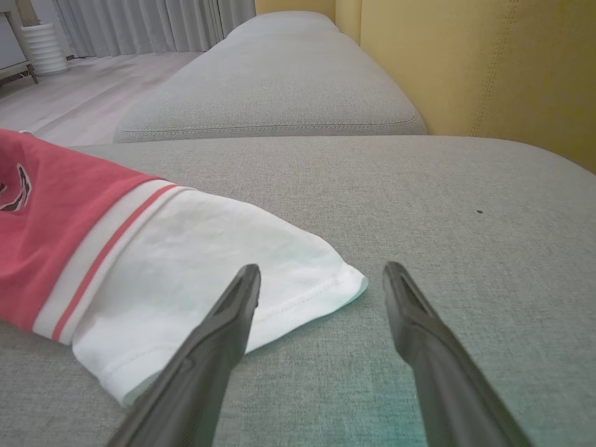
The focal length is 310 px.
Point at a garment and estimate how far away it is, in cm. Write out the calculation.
Pixel: (83, 249)
Edge pixels: (91, 372), (153, 177)
Size in pixels = sqrt((153 - 91)**2 + (372 - 177)**2) = 205 px
Actual size ~ 9.9 cm
Distance = focal length * actual size / size in pixels = 310 * 9.9 / 205 = 15.0 cm
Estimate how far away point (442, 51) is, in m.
0.526
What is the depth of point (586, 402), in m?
0.124
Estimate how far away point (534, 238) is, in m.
0.203
